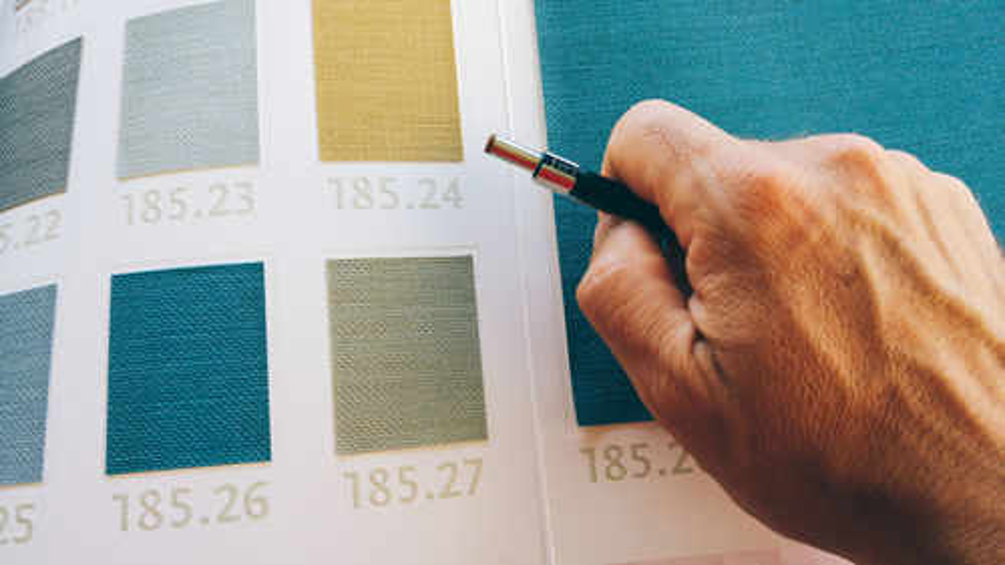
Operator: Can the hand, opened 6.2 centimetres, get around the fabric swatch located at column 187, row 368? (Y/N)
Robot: Y
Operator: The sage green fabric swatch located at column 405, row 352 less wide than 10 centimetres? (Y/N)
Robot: Y
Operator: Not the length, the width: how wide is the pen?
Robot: 0.9 centimetres
